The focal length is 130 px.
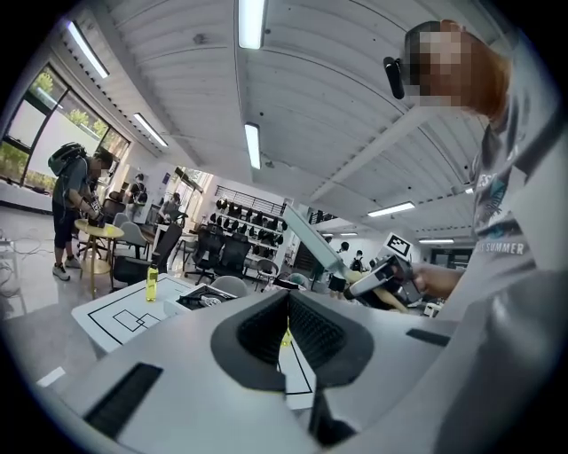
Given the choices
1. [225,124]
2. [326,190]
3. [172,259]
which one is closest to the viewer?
[225,124]

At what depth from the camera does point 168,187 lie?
149.00 inches

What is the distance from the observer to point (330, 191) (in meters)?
3.47

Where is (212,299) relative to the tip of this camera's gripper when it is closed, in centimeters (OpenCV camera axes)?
(-32.5, 25.3, 38.1)

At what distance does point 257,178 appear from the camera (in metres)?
3.98

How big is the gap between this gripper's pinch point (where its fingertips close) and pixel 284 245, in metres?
3.52

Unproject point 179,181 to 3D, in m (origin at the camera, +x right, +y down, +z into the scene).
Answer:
(-3.871, -1.683, 3.962)

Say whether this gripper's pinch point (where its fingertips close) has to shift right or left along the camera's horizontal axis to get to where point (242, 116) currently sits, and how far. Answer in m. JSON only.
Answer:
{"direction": "left", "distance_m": 0.633}

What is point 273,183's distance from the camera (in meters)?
4.05

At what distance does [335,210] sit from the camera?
4.34 m

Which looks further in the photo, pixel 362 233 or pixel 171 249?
pixel 362 233

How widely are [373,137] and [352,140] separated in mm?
308

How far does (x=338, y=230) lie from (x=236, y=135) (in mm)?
4670

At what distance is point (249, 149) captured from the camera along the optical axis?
2103 millimetres

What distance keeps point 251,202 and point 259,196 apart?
34.7 centimetres

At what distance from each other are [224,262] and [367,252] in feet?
15.19

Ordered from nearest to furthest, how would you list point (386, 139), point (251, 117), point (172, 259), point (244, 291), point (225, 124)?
point (244, 291) → point (386, 139) → point (251, 117) → point (225, 124) → point (172, 259)

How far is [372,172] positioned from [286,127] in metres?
1.78

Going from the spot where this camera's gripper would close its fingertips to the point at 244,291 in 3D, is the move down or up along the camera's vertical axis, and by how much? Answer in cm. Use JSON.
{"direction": "down", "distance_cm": 47.3}

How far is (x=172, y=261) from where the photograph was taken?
7.247ft

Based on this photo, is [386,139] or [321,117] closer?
[386,139]

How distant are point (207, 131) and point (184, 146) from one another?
107.5 cm

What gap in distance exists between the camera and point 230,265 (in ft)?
8.26

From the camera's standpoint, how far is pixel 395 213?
10.184 ft

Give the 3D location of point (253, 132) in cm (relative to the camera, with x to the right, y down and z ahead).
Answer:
(-47.7, -136.7, 165.8)

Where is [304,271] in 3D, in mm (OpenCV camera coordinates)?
(596, 1456, 4270)
